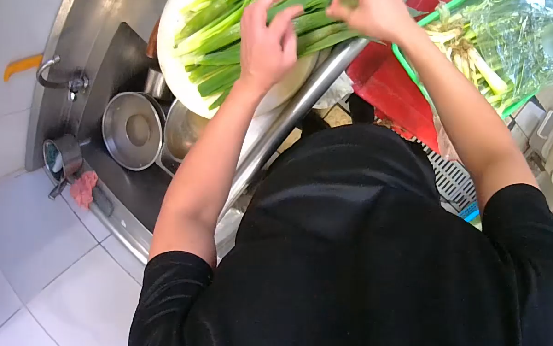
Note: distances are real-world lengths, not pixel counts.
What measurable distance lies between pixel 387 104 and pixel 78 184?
110.7 centimetres

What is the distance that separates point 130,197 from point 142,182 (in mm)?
90

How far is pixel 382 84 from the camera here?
2.592ft

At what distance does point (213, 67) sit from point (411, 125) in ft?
2.058

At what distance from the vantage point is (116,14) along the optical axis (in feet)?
2.123

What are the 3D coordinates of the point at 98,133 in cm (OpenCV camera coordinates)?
(-73.3, -13.5, 98.7)

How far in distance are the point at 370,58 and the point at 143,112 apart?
793 millimetres

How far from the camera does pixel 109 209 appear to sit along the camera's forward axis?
2.904 ft

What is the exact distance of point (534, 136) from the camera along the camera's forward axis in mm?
940

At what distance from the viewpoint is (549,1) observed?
0.357 m

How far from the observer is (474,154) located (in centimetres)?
30.9

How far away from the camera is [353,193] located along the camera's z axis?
31.2 centimetres

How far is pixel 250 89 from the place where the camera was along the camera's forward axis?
0.420 meters

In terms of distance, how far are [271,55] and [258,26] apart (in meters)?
0.049

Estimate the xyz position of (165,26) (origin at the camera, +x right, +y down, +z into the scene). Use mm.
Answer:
(-256, -309, 533)

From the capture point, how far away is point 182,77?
0.550m

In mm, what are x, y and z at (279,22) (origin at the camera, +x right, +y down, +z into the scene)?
(-1, -214, 368)
